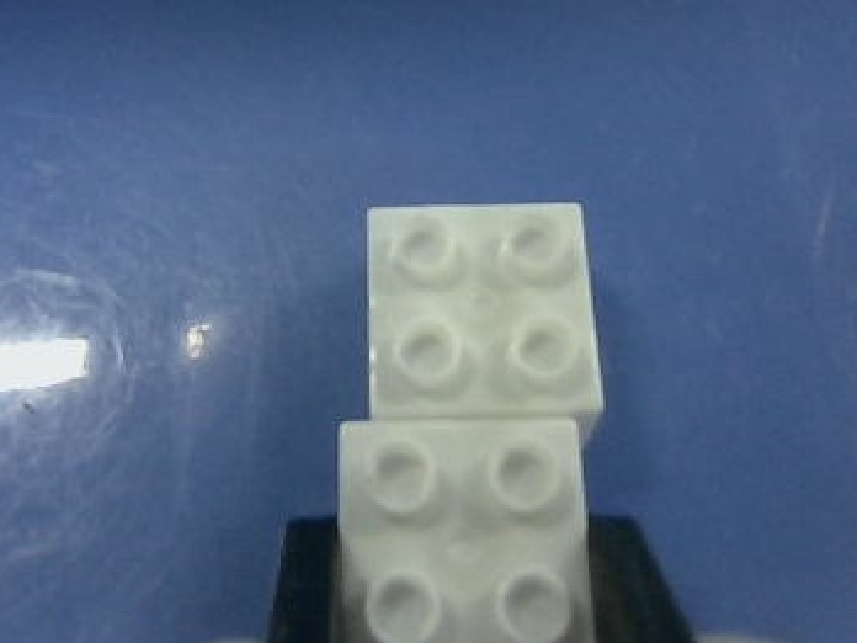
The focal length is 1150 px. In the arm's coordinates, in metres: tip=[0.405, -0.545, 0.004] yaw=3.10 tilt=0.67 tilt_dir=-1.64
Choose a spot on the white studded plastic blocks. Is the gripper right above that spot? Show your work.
White studded plastic blocks: pixel (474, 434)
Where the gripper would land: (461, 589)
Offset right in the picture: about 0.001 m
Offset up in the picture: about 0.016 m
Picture right, in the arm's axes = (cos(yaw), sin(yaw)) = (cos(3.10), sin(3.10)) = (-0.999, 0.042)
Picture up, in the arm's axes = (-sin(yaw), cos(yaw)) = (-0.042, -0.999)
Move = offset right * picture right + offset up * picture up = 0.001 * (-0.999, 0.042) + 0.016 * (-0.042, -0.999) = (-0.002, -0.016) m
Goal = tip + move = (0.405, -0.545) + (-0.002, -0.016) = (0.403, -0.561) m
Distance to move = sqrt((-0.002)^2 + (-0.016)^2) = 0.016 m
Lined up (within 0.02 m)? 0.016 < 0.02, so yes
